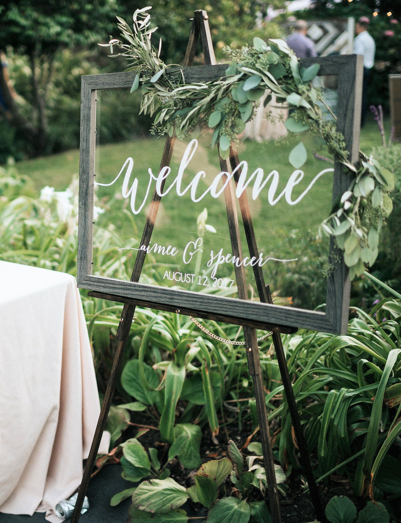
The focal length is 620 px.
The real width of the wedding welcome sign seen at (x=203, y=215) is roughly 0.71 metres.
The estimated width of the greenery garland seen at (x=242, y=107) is 0.27 metres.
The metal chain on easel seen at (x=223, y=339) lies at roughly 1.88 metres from the camera.
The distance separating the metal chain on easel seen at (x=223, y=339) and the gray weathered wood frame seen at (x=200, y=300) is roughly 0.34 metres.
